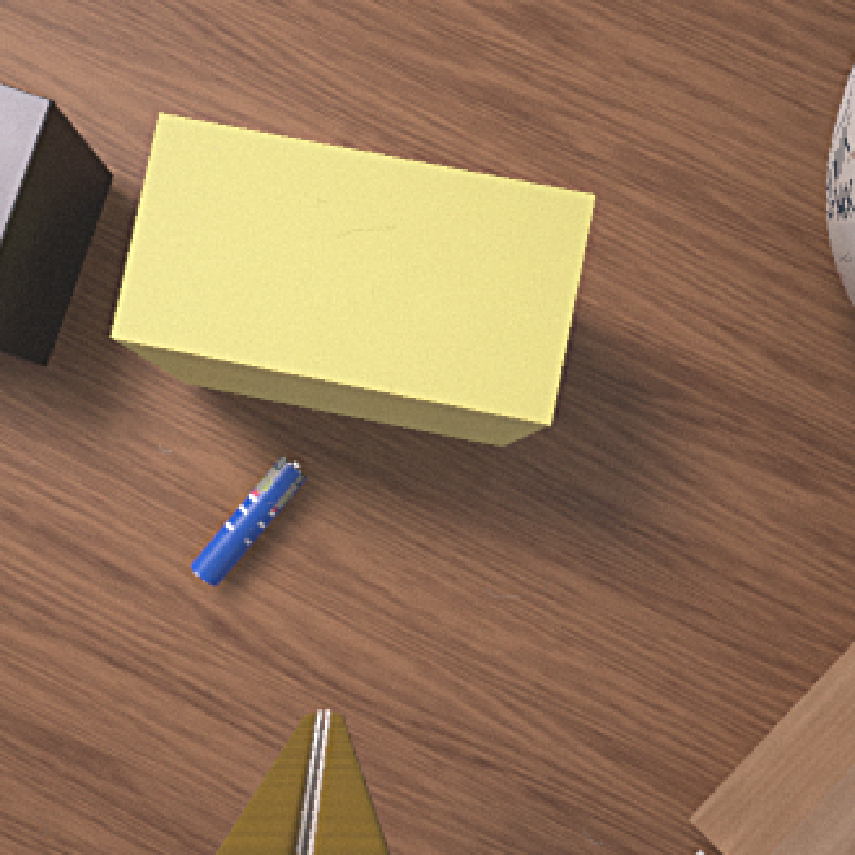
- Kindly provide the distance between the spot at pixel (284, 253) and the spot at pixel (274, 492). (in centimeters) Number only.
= 8
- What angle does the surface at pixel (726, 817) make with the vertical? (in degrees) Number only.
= 0
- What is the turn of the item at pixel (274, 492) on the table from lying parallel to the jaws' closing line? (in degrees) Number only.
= 51
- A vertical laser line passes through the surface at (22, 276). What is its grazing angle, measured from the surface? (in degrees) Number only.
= 0
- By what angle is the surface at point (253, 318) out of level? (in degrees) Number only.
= 0
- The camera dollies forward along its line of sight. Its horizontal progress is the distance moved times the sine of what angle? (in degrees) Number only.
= 7
